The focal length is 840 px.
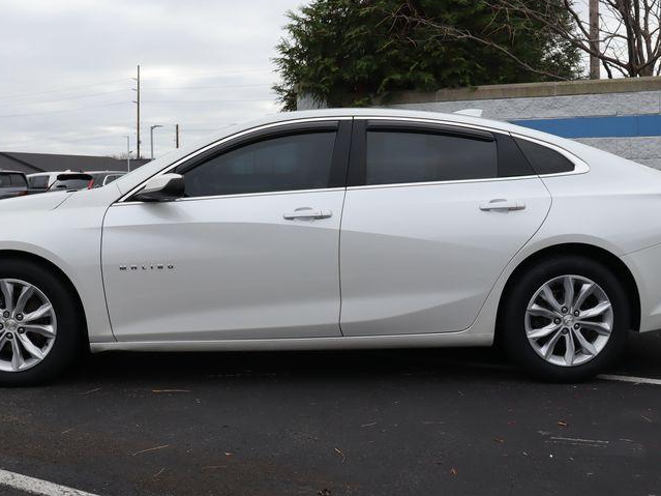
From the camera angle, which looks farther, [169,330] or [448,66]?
[448,66]

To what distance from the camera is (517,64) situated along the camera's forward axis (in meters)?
10.8

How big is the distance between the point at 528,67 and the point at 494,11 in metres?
0.80

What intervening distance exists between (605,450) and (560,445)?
0.20 m

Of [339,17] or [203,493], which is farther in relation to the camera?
[339,17]

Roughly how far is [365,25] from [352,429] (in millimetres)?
6810

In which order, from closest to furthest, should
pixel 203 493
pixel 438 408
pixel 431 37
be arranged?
pixel 203 493
pixel 438 408
pixel 431 37

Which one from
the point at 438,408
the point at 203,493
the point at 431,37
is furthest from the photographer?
the point at 431,37

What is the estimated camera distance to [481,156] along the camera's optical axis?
5143 mm

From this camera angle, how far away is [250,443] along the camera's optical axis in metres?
3.92

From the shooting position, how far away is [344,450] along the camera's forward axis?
3839 mm

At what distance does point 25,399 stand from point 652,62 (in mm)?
8864

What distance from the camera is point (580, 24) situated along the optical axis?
10.7 m

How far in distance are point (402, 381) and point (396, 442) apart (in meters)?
1.14

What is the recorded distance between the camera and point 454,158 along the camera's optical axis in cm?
512

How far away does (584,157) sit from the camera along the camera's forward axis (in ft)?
17.1

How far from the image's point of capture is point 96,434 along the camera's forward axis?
4000mm

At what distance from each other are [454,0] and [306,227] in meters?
6.39

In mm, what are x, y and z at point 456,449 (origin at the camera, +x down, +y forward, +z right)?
(919, 3872, 572)

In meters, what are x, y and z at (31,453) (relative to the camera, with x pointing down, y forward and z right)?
(0.92, 3.70, -1.35)

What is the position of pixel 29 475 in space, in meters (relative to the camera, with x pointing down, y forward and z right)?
(0.95, 3.43, -1.25)

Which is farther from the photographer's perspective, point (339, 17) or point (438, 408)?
point (339, 17)

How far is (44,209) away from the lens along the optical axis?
486 cm
